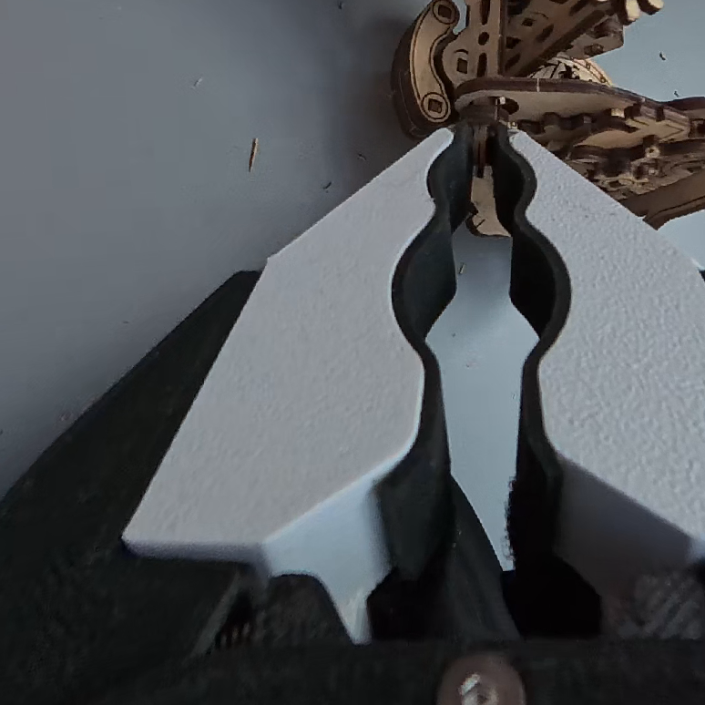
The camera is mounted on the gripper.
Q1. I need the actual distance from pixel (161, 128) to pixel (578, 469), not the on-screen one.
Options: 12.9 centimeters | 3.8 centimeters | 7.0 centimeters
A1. 12.9 centimeters

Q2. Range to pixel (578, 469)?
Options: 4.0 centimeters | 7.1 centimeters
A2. 7.1 centimeters

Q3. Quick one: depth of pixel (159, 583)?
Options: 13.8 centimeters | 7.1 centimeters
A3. 7.1 centimeters

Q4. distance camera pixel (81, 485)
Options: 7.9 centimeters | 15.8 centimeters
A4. 7.9 centimeters

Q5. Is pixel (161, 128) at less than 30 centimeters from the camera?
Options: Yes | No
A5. Yes

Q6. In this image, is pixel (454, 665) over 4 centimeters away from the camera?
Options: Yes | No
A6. Yes

